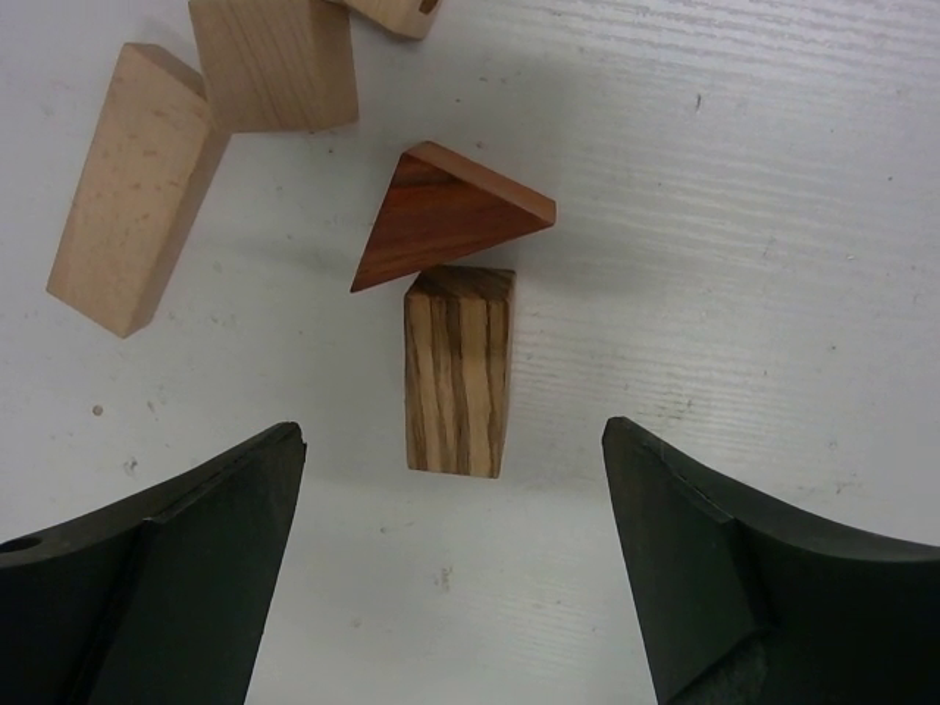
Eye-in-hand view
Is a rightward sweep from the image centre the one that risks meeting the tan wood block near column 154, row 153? No.
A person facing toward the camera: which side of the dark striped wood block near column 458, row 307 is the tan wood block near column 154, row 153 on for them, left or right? Right.
